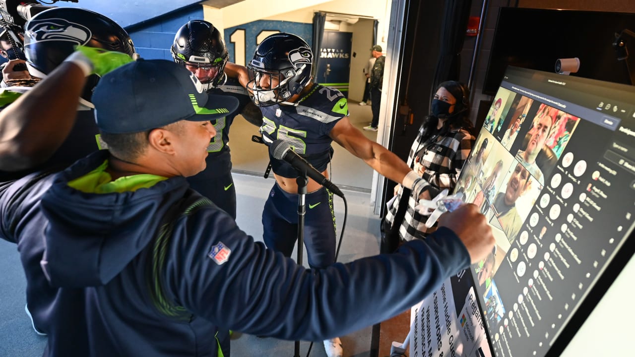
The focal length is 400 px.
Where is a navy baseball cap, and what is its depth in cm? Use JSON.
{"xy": [154, 97], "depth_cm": 75.7}
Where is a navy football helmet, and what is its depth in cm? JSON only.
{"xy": [67, 35], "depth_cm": 111.4}
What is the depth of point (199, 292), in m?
0.701
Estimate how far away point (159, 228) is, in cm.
71.9
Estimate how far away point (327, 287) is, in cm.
70.9
